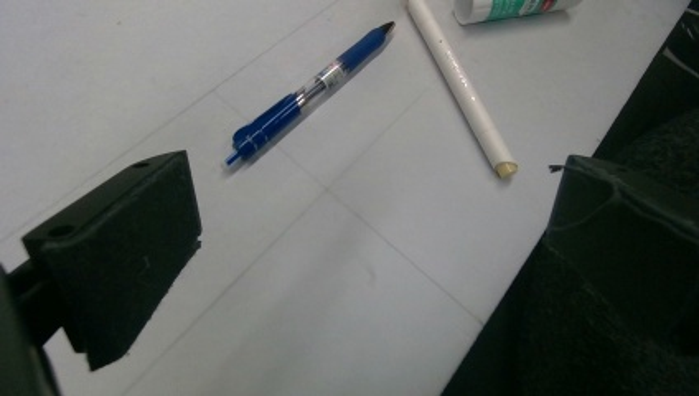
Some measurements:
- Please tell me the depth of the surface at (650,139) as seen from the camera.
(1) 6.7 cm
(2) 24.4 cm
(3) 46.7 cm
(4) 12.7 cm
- (2)
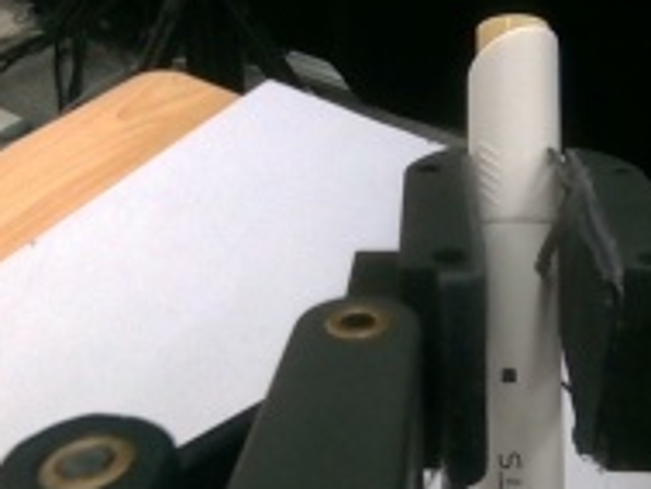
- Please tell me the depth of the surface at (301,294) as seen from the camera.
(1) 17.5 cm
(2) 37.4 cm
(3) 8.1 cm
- (2)
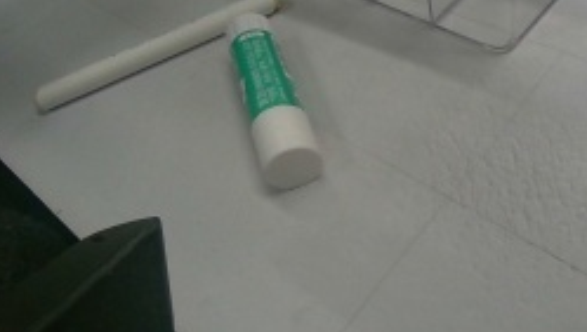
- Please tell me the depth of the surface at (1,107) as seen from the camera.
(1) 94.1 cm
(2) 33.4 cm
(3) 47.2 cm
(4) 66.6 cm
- (2)
